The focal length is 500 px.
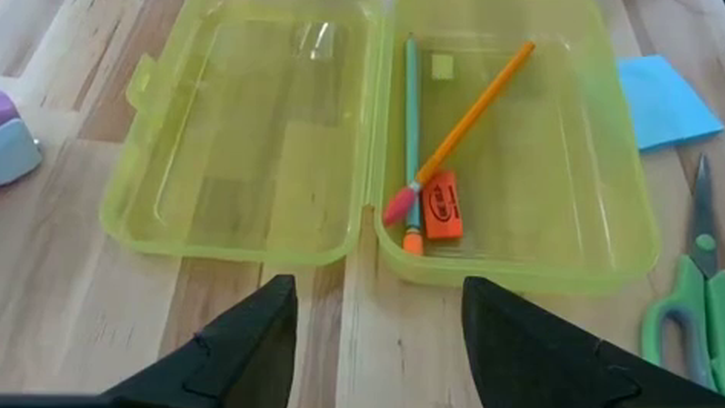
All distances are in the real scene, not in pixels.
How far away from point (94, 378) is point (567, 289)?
0.791 ft

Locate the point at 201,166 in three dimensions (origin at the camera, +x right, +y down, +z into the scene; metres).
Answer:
(-0.096, -0.022, 0.294)

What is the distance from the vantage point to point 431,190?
292 mm

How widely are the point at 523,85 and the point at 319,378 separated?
24.7 centimetres

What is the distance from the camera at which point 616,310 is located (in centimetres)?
27.2

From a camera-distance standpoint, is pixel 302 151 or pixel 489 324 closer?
pixel 489 324

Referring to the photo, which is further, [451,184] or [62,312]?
[451,184]

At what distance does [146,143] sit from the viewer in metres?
0.297

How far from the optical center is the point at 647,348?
0.851 feet

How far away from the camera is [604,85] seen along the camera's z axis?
0.326 meters

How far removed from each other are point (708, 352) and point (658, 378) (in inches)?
10.05

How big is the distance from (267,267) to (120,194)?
0.313ft

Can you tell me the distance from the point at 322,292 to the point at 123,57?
0.217 meters

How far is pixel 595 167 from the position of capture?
0.324m

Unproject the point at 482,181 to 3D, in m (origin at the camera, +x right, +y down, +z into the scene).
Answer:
(0.073, -0.013, 0.309)

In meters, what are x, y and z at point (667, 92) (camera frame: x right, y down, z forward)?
(0.218, -0.079, 0.362)

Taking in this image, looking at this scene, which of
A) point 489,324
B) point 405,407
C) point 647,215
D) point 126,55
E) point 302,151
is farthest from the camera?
point 126,55

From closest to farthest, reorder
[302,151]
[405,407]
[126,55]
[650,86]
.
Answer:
1. [405,407]
2. [302,151]
3. [126,55]
4. [650,86]

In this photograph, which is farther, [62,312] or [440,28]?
[440,28]

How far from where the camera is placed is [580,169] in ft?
1.057

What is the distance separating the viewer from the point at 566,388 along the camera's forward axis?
0.224 ft

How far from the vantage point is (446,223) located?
0.280 m

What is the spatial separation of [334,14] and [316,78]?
66mm
